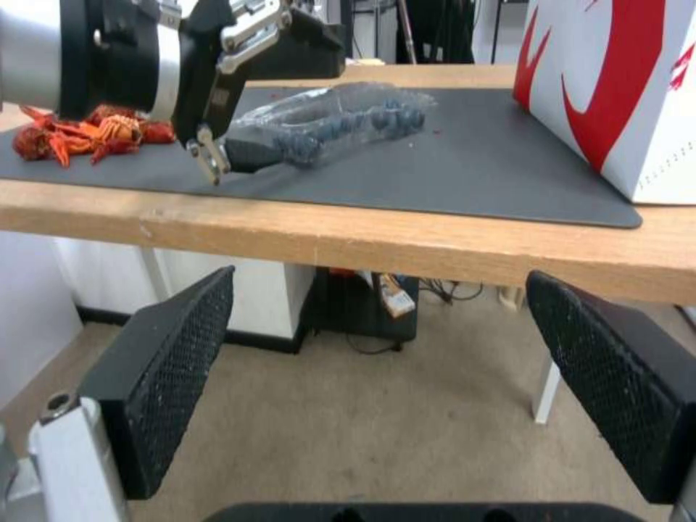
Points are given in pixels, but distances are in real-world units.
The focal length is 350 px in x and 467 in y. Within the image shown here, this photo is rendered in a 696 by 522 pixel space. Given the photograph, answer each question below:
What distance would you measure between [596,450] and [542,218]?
3.282 feet

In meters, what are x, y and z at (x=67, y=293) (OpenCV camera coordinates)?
(-1.135, 0.095, 1.401)

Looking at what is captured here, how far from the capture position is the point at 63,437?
0.202 ft

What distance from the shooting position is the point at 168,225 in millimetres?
300

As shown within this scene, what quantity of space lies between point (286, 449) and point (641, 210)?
38.44 inches

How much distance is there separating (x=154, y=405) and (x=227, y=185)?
11.45 inches

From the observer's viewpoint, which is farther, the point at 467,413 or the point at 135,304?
the point at 135,304

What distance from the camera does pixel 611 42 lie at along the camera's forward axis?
11.53 inches

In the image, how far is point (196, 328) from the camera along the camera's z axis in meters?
0.095

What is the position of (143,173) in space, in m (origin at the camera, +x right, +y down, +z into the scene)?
(-0.225, -0.072, 0.380)

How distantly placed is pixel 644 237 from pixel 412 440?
882 mm

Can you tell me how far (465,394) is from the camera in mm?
1130

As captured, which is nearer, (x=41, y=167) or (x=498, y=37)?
(x=41, y=167)

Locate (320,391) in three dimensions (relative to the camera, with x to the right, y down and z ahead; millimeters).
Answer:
(-96, 323, 1171)

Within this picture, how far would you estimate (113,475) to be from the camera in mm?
64

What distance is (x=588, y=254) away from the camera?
23.4cm

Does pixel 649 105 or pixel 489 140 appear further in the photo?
pixel 489 140

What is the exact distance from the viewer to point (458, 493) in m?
0.917

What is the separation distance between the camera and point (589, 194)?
294mm

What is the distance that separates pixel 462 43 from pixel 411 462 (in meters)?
1.941

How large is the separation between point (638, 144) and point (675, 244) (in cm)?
6.6

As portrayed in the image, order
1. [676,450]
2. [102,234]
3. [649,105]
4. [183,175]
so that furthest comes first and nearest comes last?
1. [183,175]
2. [102,234]
3. [649,105]
4. [676,450]

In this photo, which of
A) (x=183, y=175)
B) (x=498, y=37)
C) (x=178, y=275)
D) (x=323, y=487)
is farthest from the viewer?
(x=498, y=37)
